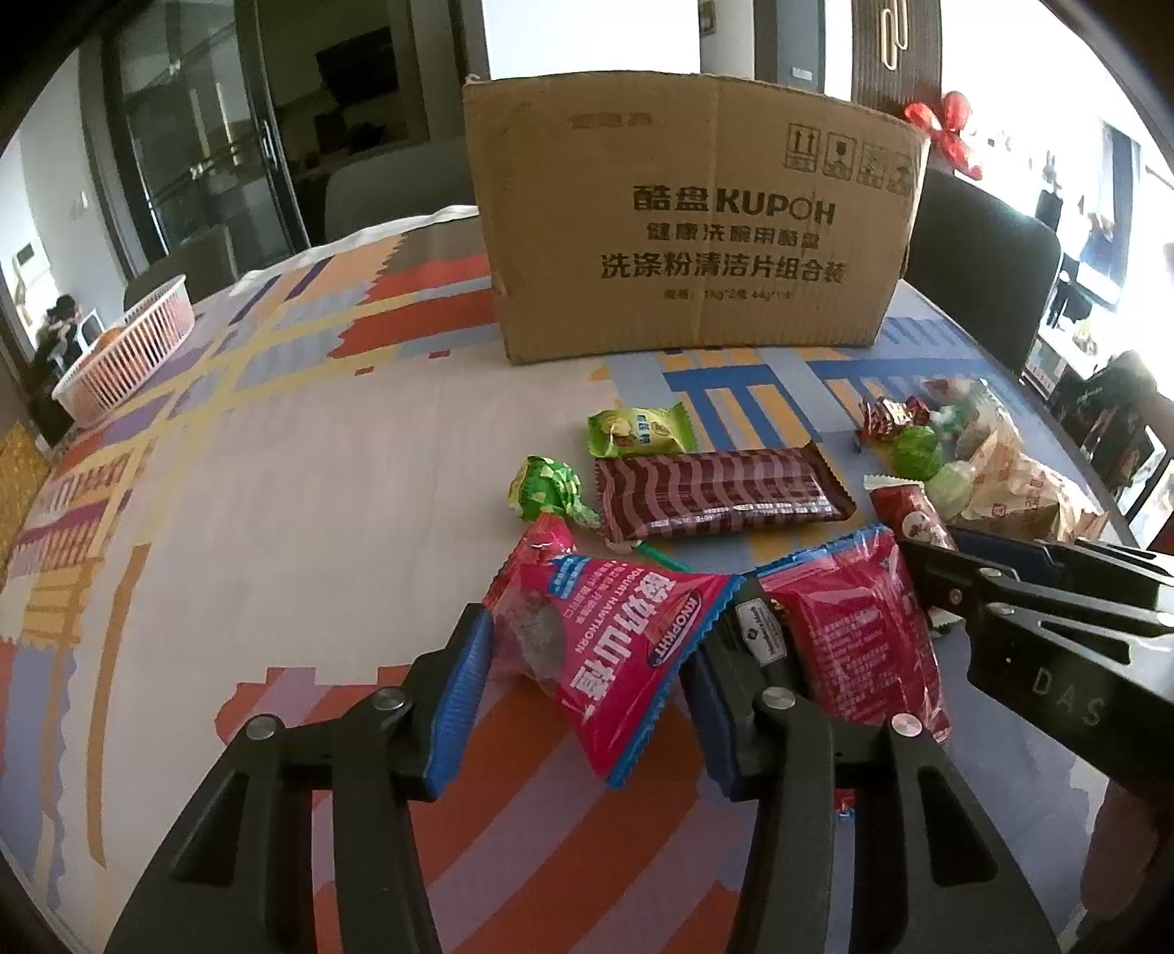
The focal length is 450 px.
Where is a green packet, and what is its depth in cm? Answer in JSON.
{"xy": [625, 432], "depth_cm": 17.3}
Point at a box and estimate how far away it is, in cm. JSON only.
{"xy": [654, 210], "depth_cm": 16.6}
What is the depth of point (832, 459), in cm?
17.8
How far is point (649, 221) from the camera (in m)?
0.171
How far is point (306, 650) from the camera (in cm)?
13.6
